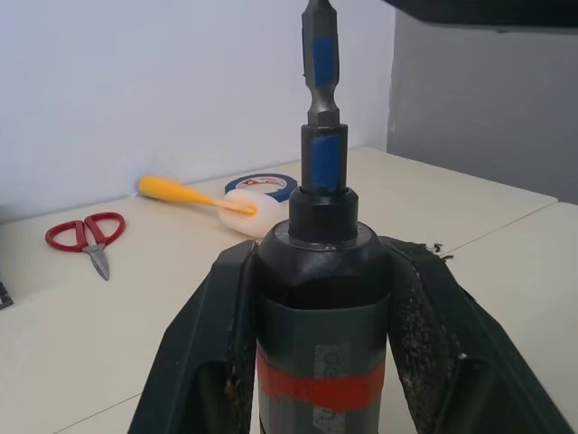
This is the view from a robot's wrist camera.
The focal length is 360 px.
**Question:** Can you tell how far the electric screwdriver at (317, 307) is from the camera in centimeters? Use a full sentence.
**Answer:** The range from the camera to the electric screwdriver at (317, 307) is 7.7 centimetres.

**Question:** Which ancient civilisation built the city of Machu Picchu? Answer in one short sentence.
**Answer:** Machu Picchu was built by the Inca.

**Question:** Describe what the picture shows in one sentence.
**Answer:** A black gripper is around a dark cylindrical tool with a metal bit on top, with scissors, a roll of blue tape and a yellow-handled object on a pale table behind it.

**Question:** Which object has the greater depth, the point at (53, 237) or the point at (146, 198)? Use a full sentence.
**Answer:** Seen from the camera, of the point at (53, 237) and the point at (146, 198) the further one is the point at (146, 198).

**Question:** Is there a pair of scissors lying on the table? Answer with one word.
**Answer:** Yes

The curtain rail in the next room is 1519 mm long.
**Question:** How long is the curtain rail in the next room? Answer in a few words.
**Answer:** 1519 mm

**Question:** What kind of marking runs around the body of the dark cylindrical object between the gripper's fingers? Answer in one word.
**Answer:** Stripe

